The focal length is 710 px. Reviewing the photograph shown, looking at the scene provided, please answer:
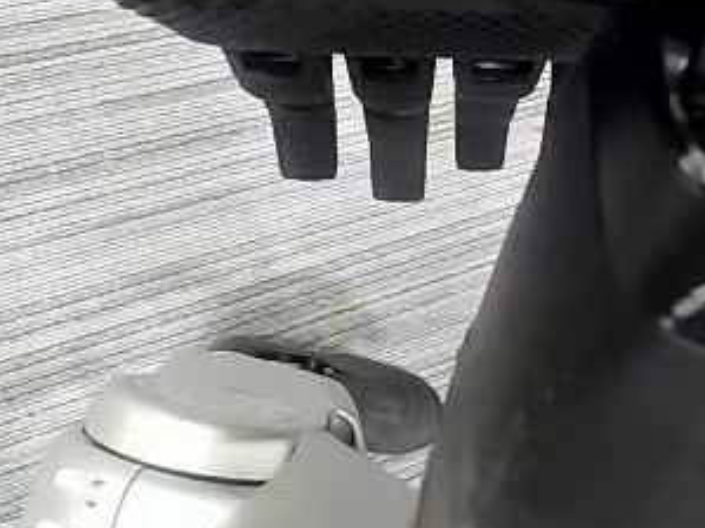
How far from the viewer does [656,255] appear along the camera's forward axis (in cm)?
6.0

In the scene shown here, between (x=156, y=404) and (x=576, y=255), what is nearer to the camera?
(x=576, y=255)

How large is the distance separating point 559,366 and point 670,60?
33 mm

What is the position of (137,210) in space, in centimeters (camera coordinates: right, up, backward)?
(-15.2, 4.0, -55.0)

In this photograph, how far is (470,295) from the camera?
0.593 metres

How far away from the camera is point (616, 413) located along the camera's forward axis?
7.0 cm

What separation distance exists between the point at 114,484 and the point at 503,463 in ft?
0.621

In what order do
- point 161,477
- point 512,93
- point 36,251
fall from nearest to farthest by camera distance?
point 512,93 → point 161,477 → point 36,251

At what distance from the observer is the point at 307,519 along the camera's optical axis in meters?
0.172

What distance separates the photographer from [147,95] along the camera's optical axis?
55.6 centimetres

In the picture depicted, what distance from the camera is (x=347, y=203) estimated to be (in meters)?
0.575

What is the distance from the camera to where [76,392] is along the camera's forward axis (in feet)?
1.774

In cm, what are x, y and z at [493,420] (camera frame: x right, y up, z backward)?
(1.7, -1.8, -8.5)

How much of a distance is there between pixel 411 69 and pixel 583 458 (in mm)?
67

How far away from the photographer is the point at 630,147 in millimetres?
61

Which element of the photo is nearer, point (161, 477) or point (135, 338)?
point (161, 477)

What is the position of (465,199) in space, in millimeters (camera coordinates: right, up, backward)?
(96, 55, -594)

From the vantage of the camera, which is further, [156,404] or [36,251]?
[36,251]

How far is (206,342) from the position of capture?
552 mm

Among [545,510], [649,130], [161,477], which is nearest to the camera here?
[649,130]

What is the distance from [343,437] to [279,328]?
21.0 cm

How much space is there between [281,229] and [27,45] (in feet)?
0.726

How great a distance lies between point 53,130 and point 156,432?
36.4 centimetres
